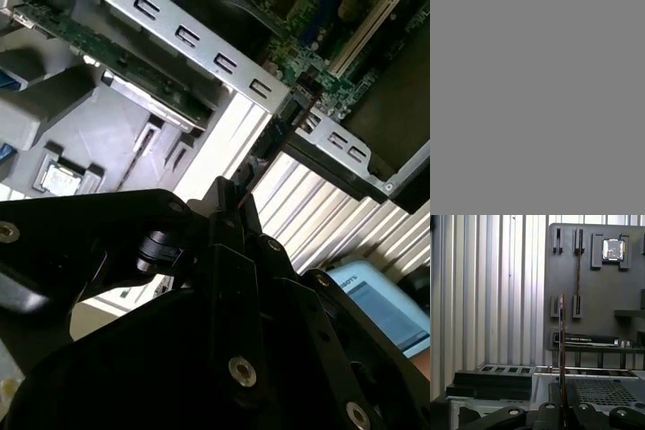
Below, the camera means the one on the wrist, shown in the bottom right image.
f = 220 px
4.8 cm wide hole, the silver CPU chip at pixel (x=613, y=248) pass or not
True or false?
true
